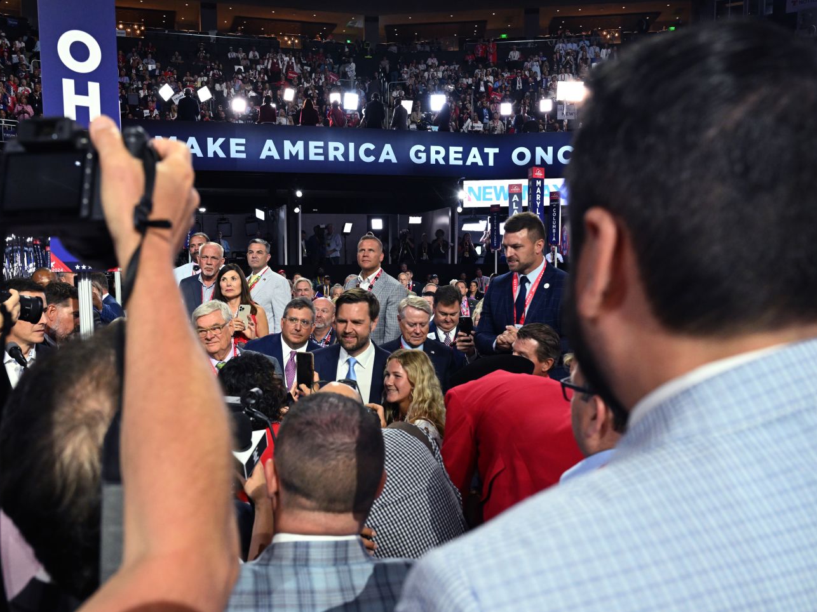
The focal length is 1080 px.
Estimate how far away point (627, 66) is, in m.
1.49
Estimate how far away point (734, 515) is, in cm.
143.7
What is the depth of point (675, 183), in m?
1.46
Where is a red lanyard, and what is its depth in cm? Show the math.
Position in the image: (527, 294)
Edges: (513, 321), (544, 260)
Span in pixels = √((544 − 513)² + (321 − 260)²) = 68 px
Actual span ≈ 27.0 cm
Depth = focal length × actual span ÷ span in pixels = 1080 × 27.0 ÷ 68 = 428.8 cm
